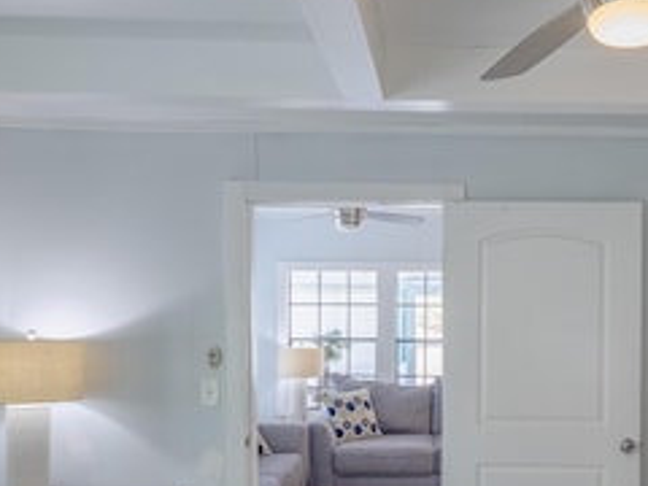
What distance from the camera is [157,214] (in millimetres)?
3680

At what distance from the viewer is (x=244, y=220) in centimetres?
359

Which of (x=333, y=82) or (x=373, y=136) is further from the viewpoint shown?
(x=373, y=136)

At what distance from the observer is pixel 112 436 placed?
143 inches

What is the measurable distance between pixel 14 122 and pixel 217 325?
1233mm

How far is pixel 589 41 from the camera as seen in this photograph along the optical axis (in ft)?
8.03

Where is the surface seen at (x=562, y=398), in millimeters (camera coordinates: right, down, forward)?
(1049, 680, 3225)

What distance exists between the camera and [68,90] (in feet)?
8.86

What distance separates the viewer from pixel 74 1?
241 cm

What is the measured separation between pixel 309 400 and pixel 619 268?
3.90 m

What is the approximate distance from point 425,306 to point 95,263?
4078mm

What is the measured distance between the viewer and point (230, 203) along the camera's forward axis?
361cm

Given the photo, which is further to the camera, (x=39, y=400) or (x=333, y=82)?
(x=39, y=400)

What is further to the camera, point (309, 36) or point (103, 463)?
point (103, 463)

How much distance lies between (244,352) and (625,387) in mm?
1689

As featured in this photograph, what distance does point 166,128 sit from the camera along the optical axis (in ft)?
12.1

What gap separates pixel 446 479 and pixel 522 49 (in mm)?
2149

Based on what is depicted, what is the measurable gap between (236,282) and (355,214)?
8.88 feet

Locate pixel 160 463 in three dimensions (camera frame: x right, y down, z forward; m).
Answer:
(-0.70, 0.99, 3.57)

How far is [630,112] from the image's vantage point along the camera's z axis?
8.44ft

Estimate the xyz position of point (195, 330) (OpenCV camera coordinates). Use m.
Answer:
(-0.54, 0.40, 3.60)
